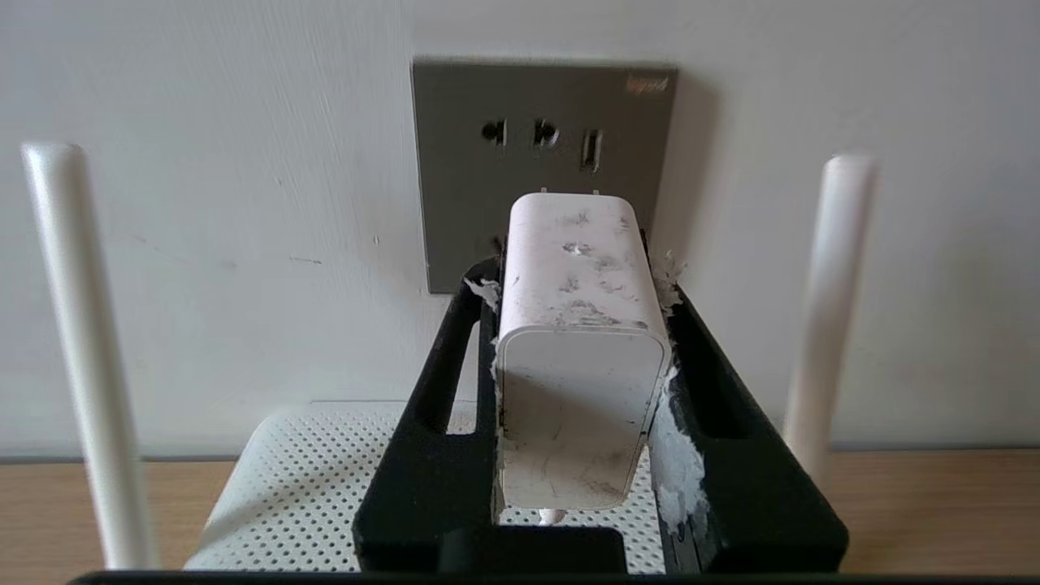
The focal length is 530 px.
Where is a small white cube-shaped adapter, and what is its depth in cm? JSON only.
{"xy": [582, 358], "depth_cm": 8.8}
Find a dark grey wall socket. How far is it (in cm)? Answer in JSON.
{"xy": [529, 127], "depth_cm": 17.6}
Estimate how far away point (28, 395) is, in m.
0.233
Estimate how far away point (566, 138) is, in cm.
17.9
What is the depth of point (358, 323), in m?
0.221
